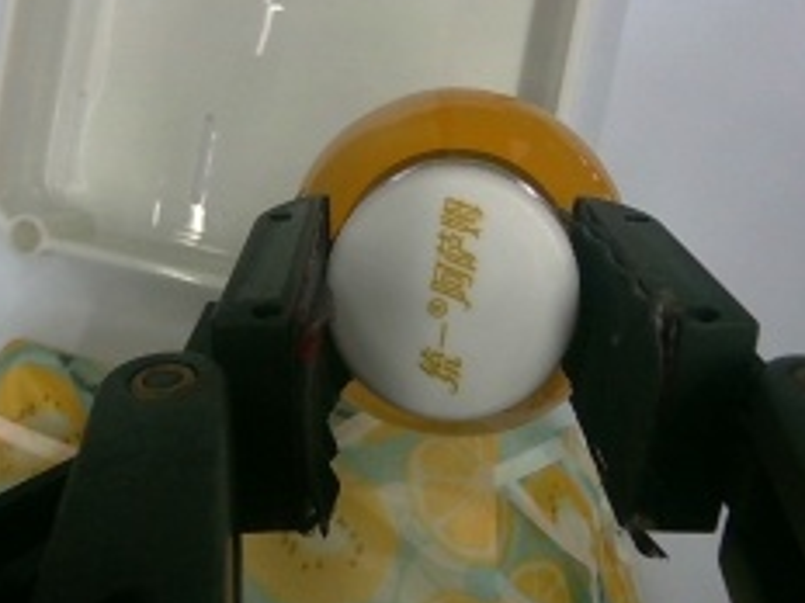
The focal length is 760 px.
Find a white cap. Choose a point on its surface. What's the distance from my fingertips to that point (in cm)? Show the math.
Where the fingertips would meet: at (445, 286), depth ≈ 11.4 cm
White cap: at (456, 282), depth ≈ 9.5 cm
Ahead = object depth - fingertip depth = 9.5 - 11.4 = -1.9 cm
Right of the fingertips ≈ 0.0 cm
Down from the fingertips ≈ -0.2 cm
Straight-line distance = sqrt(ahead^2 + right^2 + down^2) = sqrt((-1.9)^2 + 0.0^2 + (-0.2)^2) = 1.9 cm
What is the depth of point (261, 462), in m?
0.080
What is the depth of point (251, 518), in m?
0.082
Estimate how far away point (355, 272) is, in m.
0.097
